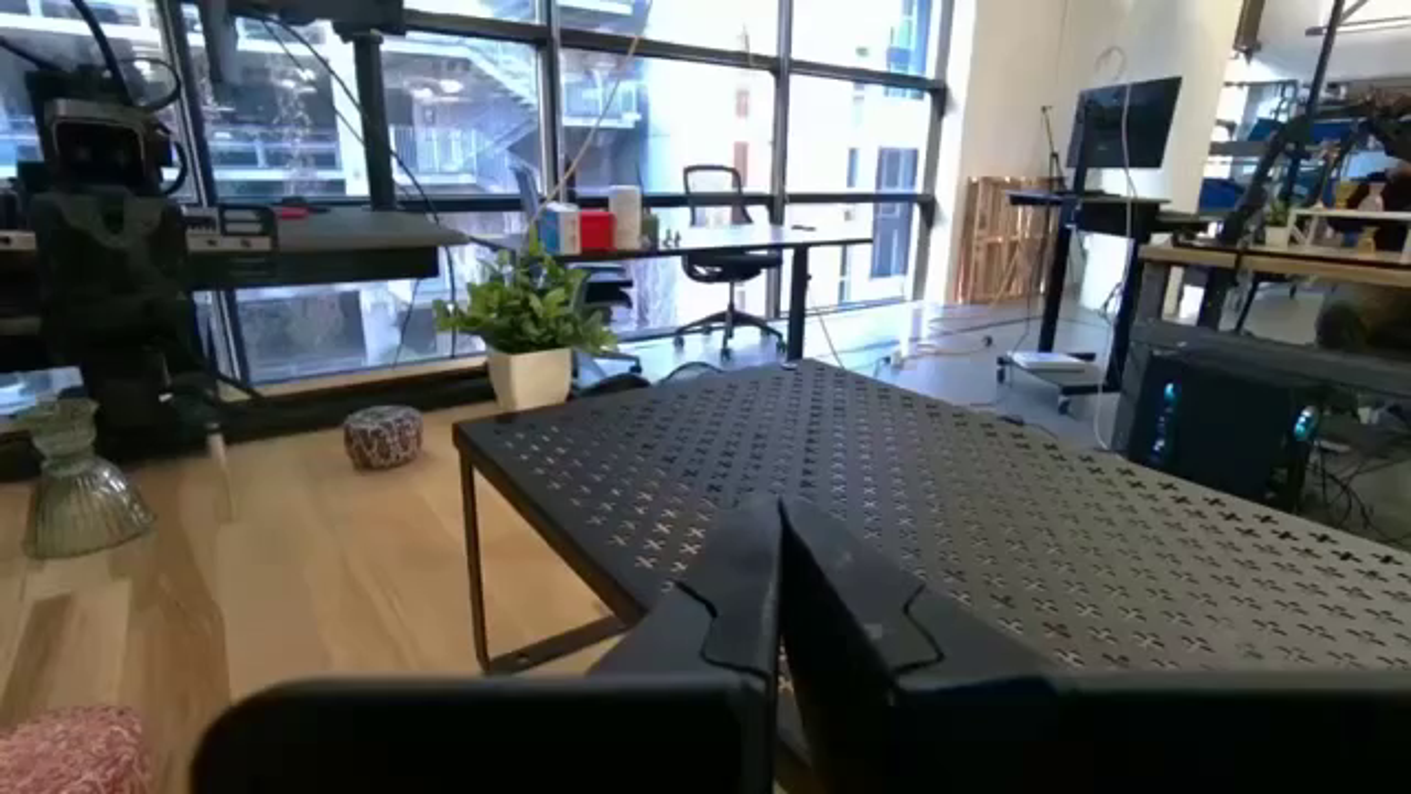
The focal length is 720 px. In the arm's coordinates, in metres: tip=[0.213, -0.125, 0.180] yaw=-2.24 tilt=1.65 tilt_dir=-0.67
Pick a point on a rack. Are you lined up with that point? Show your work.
Rack: pixel (927, 519)
Going straight down, the gripper lands: below the picture
Gap right in the picture ≈ 0.063 m
Gap up in the picture ≈ 0.127 m
Picture right, in the arm's axes = (cos(yaw), sin(yaw)) = (cos(-2.24), sin(-2.24)) = (-0.620, -0.784)
Picture up, in the arm's axes = (-sin(yaw), cos(yaw)) = (0.784, -0.620)
Move = gap right · picture right + gap up · picture up = 0.063 · (-0.620, -0.784) + 0.127 · (0.784, -0.620) = (0.061, -0.128) m
New position = tip + move = (0.213, -0.125) + (0.061, -0.128) = (0.274, -0.253) m
Distance to move = √(0.061² + (-0.128)²) = 0.142 m
Lined up (within 0.02 m)? 0.142 ≥ 0.02, so no
